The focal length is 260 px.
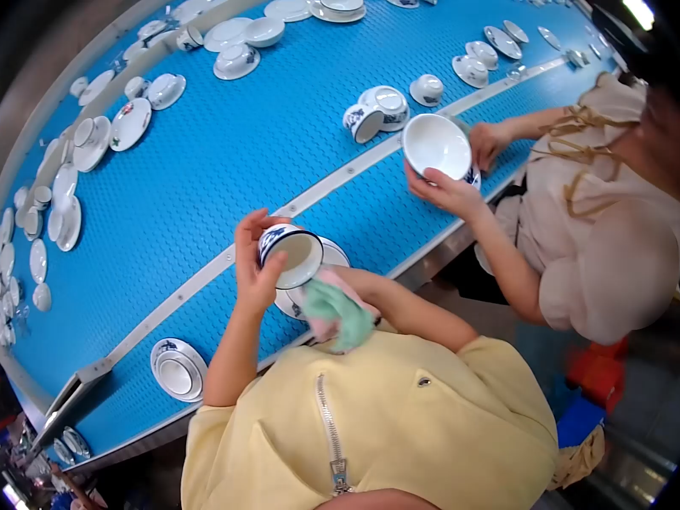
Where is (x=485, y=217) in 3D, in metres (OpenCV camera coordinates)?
(0.207, -0.054, 0.332)

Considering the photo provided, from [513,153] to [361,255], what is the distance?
49.1cm

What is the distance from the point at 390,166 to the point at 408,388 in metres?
0.423

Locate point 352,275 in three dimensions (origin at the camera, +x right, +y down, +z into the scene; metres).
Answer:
(0.015, 0.025, 0.334)

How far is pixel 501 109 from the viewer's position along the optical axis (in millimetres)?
537

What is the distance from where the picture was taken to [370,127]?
1.550ft

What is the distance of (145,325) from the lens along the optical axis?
1.527 feet

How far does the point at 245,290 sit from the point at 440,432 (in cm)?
24.9

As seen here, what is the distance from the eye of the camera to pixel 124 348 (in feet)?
1.502

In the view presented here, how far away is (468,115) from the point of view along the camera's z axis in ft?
1.717

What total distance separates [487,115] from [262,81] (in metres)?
0.558

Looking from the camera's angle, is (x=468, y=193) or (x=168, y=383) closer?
(x=468, y=193)

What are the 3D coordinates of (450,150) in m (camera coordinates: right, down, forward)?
(0.175, -0.165, 0.366)

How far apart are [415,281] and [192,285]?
1.537 ft

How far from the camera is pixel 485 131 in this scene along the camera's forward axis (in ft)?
1.439

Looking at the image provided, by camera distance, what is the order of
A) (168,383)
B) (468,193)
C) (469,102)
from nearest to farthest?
(468,193)
(168,383)
(469,102)

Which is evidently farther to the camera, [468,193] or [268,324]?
[268,324]

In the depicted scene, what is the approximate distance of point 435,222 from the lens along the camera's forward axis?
516mm

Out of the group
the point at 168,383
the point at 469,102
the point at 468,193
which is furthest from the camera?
the point at 469,102

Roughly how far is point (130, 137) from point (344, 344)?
0.669 metres

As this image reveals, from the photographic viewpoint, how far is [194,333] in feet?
1.559

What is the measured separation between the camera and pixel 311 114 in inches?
19.54
